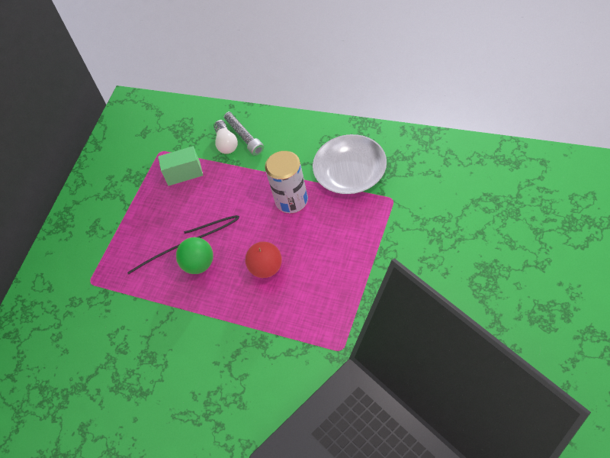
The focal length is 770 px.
From the lens, point (x=333, y=402) is about 1.28 m away.
Looking through the camera, the ball seen at (x=194, y=255) is about 1.41 m away.
From the viewpoint of this photo, the bowl seen at (x=349, y=164) is 1.55 m away.
Seen from the camera, point (x=495, y=95) lies at a depth of 2.73 m.
